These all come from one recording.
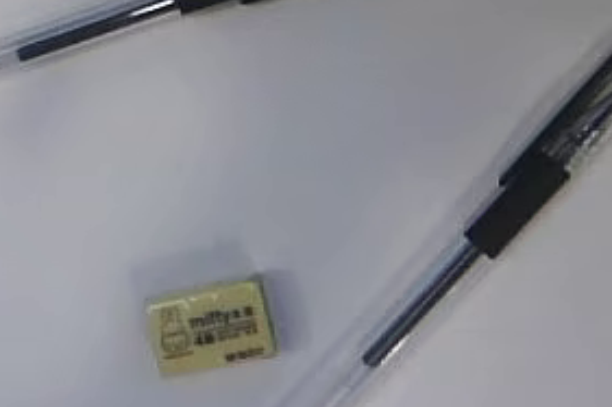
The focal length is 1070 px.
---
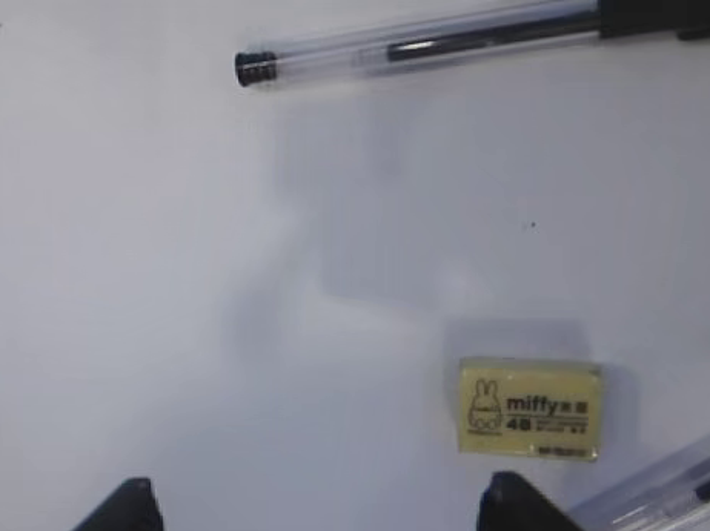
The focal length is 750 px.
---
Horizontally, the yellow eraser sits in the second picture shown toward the right.
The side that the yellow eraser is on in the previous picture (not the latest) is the left.
